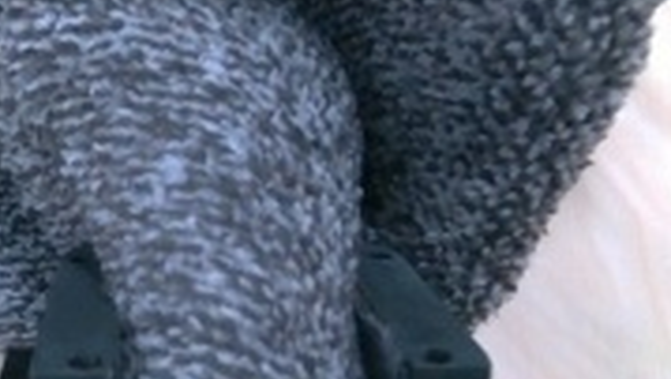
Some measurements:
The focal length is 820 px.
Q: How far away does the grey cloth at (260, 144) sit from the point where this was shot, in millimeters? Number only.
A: 83
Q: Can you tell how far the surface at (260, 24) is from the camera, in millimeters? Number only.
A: 89
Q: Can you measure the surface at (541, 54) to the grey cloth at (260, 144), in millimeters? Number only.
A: 30
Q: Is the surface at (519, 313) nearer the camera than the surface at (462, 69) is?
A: No.
